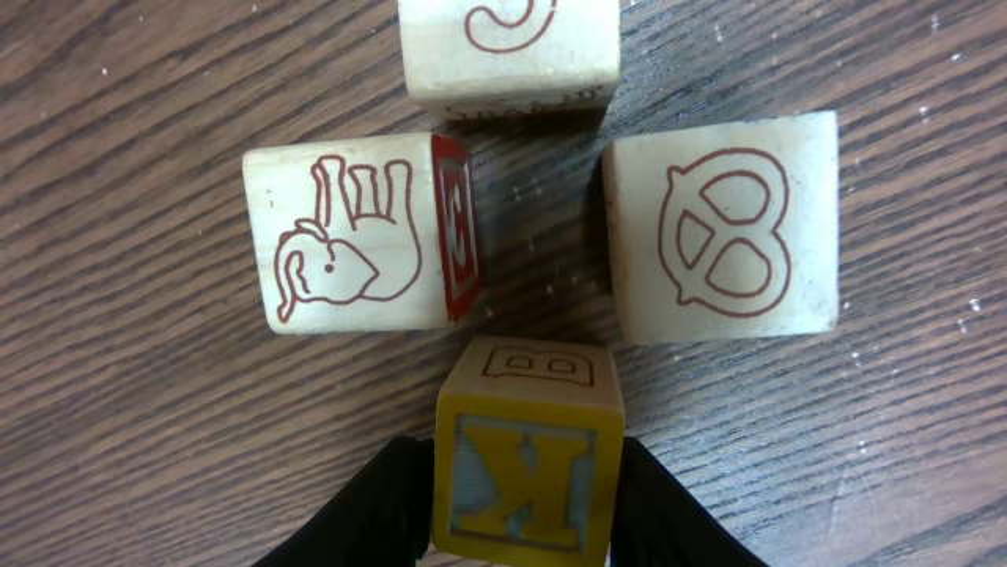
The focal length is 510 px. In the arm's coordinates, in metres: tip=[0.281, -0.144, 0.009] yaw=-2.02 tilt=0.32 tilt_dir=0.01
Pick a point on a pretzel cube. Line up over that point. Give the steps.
Pretzel cube: pixel (724, 229)
Going straight down, the gripper lands at: (500, 466)
Offset right in the image ≈ 0.032 m
Offset up in the image ≈ 0.046 m
Image right, in the arm's axes = (cos(yaw), sin(yaw)) = (cos(-2.02), sin(-2.02)) = (-0.434, -0.901)
Image up, in the arm's axes = (-sin(yaw), cos(yaw)) = (0.901, -0.434)
Move = offset right × image right + offset up × image up = 0.032 × (-0.434, -0.901) + 0.046 × (0.901, -0.434) = (0.028, -0.049) m
Goal = tip + move = (0.281, -0.144) + (0.028, -0.049) = (0.309, -0.193) m
Distance to move = √(0.028² + (-0.049)²) = 0.056 m
Already lined up (within 0.02 m)? 0.056 ≥ 0.02, so no
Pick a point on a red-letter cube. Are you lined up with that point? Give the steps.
Red-letter cube: pixel (504, 46)
Going straight down, the gripper lands at: (500, 466)
Offset right in the image ≈ 0.002 m
Offset up in the image ≈ 0.070 m
Image right, in the arm's axes = (cos(yaw), sin(yaw)) = (cos(-2.02), sin(-2.02)) = (-0.434, -0.901)
Image up, in the arm's axes = (-sin(yaw), cos(yaw)) = (0.901, -0.434)
Move = offset right × image right + offset up × image up = 0.002 × (-0.434, -0.901) + 0.070 × (0.901, -0.434) = (0.062, -0.032) m
Goal = tip + move = (0.281, -0.144) + (0.062, -0.032) = (0.343, -0.176) m
Distance to move = √(0.062² + (-0.032)²) = 0.070 m
Lined up (within 0.02 m)? 0.070 ≥ 0.02, so no
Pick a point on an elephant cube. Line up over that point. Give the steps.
Elephant cube: pixel (354, 237)
Going straight down, the gripper lands at: (500, 466)
Offset right in the image ≈ -0.021 m
Offset up in the image ≈ 0.043 m
Image right, in the arm's axes = (cos(yaw), sin(yaw)) = (cos(-2.02), sin(-2.02)) = (-0.434, -0.901)
Image up, in the arm's axes = (-sin(yaw), cos(yaw)) = (0.901, -0.434)
Move = offset right × image right + offset up × image up = -0.021 × (-0.434, -0.901) + 0.043 × (0.901, -0.434) = (0.048, 0.000) m
Goal = tip + move = (0.281, -0.144) + (0.048, 0.000) = (0.329, -0.144) m
Distance to move = √(0.048² + 0.000²) = 0.048 m
Already lined up (within 0.02 m)? 0.048 ≥ 0.02, so no
